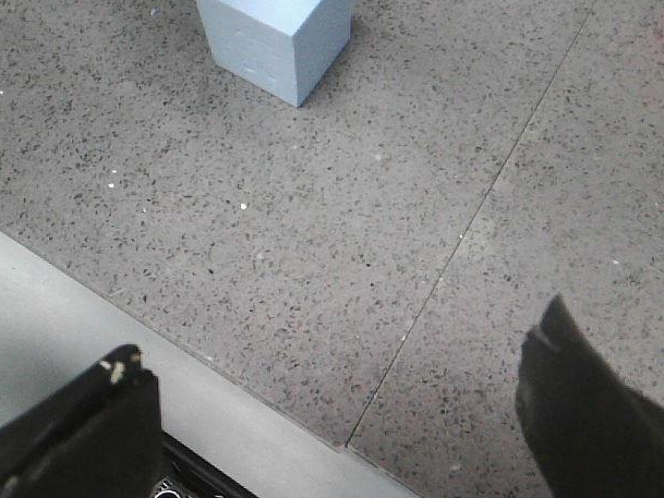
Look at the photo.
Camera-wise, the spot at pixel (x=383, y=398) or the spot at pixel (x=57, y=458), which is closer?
spot at pixel (x=57, y=458)
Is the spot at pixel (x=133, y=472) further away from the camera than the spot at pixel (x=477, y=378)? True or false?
false
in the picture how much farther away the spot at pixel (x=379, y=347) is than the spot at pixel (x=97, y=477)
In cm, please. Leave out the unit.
17.2
